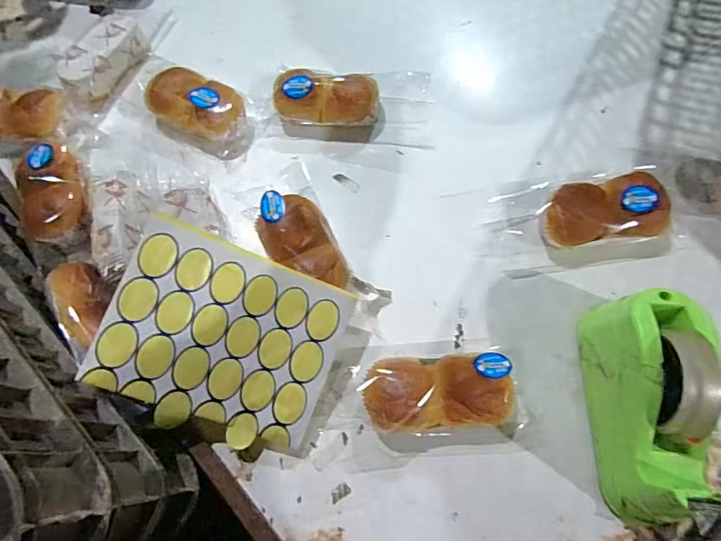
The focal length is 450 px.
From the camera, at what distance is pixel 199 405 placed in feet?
1.44

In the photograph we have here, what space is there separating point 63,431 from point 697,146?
74.4 cm

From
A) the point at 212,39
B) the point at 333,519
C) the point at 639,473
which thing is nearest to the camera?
the point at 639,473

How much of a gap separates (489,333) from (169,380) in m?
0.33

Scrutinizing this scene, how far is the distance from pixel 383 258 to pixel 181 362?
246mm

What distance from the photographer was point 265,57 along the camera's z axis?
63.3 centimetres

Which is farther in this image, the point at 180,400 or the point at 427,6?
the point at 427,6

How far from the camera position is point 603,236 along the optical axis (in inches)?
20.21

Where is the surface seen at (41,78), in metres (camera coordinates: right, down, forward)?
(-0.461, -0.278, 0.650)

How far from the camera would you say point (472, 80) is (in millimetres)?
616

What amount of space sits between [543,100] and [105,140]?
1.897 feet

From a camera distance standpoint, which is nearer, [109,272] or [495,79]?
[109,272]

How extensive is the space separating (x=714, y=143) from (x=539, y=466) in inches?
18.41

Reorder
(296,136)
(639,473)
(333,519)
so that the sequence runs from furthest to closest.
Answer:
(296,136) > (333,519) > (639,473)

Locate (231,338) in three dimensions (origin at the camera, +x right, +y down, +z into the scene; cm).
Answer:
(-12.9, 6.8, 44.9)

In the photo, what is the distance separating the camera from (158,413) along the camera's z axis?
42.2 cm

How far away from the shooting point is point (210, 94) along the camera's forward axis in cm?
56.1

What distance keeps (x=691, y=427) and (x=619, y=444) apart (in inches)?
2.62

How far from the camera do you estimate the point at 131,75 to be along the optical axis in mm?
634

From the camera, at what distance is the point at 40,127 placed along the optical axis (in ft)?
1.91

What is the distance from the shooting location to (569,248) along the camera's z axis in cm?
51.5

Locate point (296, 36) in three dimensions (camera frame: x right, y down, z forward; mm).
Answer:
(-93, -341, 656)
